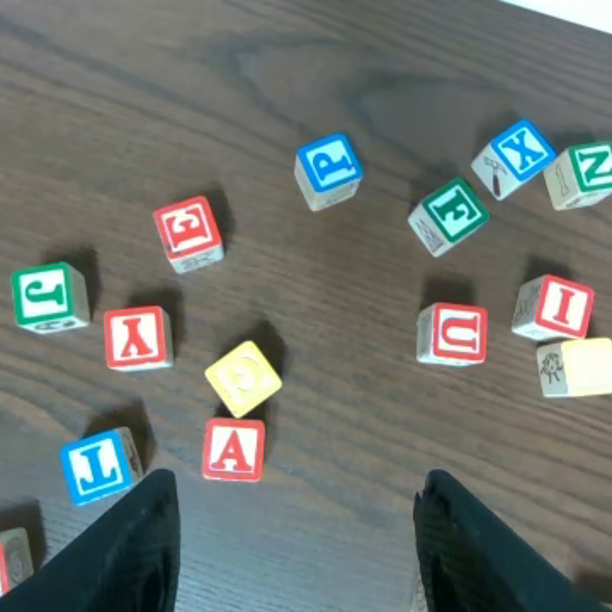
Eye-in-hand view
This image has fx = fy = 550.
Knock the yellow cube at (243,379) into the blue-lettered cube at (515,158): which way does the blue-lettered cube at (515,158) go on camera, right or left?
right
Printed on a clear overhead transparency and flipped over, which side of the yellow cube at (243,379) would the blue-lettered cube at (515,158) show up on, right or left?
left
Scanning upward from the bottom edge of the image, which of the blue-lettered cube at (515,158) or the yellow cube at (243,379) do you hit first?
the yellow cube
